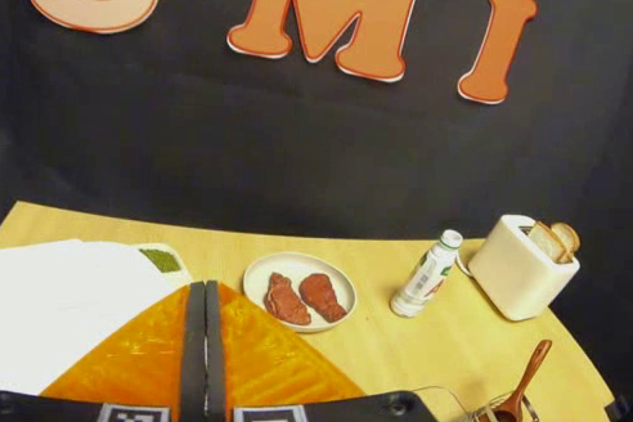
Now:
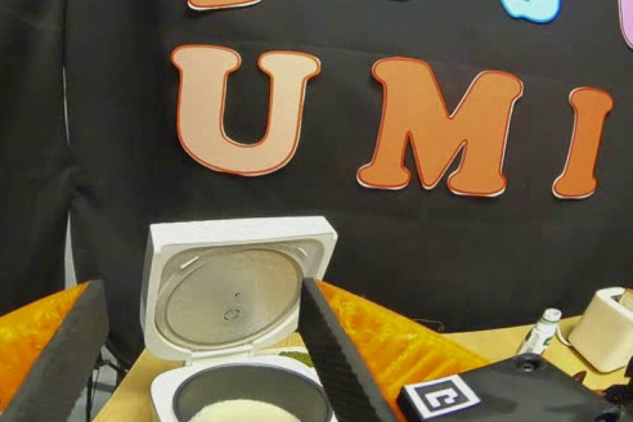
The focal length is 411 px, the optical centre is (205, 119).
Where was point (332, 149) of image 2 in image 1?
[201, 8]
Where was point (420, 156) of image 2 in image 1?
[303, 22]
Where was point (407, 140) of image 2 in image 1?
[289, 3]
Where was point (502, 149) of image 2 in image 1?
[403, 30]
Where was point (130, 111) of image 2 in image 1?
out of view
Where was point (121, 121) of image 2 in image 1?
out of view
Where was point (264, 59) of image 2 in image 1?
out of view
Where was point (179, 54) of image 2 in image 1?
out of view
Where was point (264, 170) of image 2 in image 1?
[120, 26]
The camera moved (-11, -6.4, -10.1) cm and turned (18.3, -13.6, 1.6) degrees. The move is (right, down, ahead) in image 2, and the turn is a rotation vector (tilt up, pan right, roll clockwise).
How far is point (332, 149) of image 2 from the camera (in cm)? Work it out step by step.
Match in image 1: (201, 8)
Lens distortion: too large to triangulate
Depth by eye ≈ 85.3 cm
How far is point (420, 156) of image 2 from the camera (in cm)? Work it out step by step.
Match in image 1: (303, 22)
Lens distortion: too large to triangulate
Depth by eye ≈ 80.3 cm
